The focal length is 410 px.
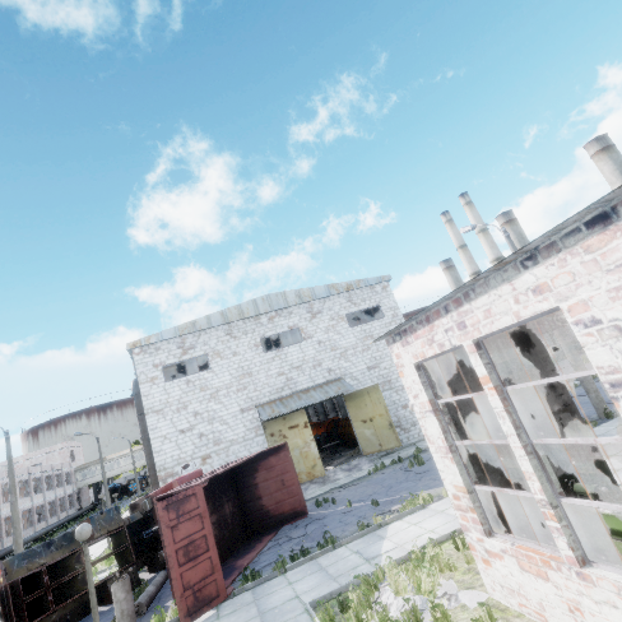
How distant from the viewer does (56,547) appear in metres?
14.9

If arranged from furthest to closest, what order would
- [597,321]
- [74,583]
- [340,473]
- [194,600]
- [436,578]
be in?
[340,473] > [74,583] > [194,600] > [436,578] > [597,321]

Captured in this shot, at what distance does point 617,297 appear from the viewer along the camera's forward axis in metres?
4.30

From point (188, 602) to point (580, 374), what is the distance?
1139 cm

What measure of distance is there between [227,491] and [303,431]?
845cm

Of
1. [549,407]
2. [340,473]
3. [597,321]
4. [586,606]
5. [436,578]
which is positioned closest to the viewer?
[597,321]

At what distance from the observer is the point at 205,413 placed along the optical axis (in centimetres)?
2530

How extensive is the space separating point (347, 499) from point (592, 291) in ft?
50.8

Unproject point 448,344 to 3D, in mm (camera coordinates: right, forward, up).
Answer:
(2300, 7127, -550)

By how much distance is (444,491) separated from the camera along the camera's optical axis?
14.7 metres

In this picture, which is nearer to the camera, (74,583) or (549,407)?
(549,407)

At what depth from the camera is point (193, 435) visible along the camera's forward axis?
24.8m

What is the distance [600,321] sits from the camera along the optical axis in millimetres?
4533

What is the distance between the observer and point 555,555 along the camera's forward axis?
6.40 m

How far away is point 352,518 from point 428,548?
20.4 feet

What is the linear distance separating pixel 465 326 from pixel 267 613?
8825 mm

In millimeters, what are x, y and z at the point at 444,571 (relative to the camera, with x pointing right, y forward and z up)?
(2851, 9561, -5617)

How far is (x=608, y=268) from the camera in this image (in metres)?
4.28

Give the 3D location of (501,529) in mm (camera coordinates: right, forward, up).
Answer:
(3544, 8251, -4068)

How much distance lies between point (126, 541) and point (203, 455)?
7.64m

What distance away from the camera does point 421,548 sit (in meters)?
9.94

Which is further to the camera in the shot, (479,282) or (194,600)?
(194,600)
